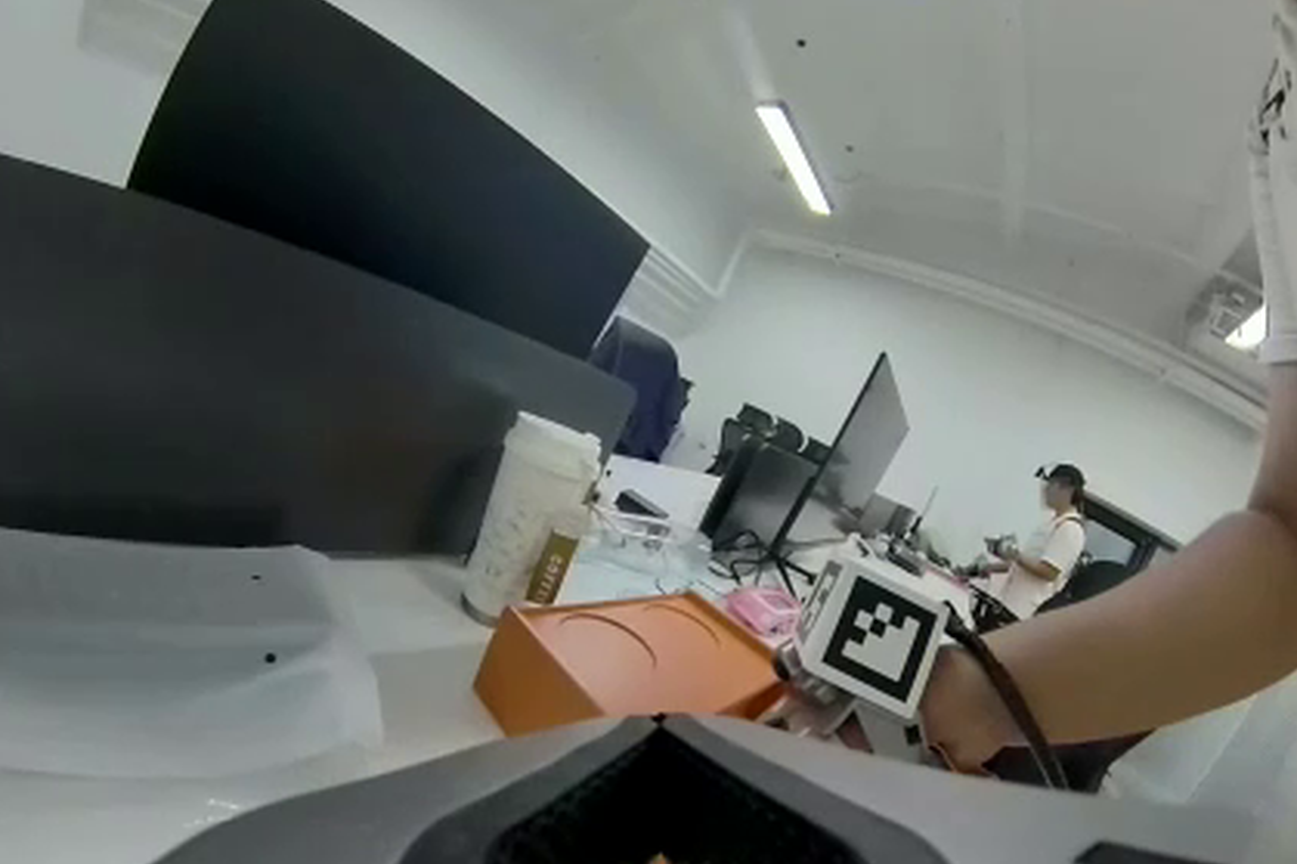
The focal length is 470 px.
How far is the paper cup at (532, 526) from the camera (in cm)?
41.3
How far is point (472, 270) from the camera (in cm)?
52.3
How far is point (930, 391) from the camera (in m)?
3.59
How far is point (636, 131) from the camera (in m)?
3.38
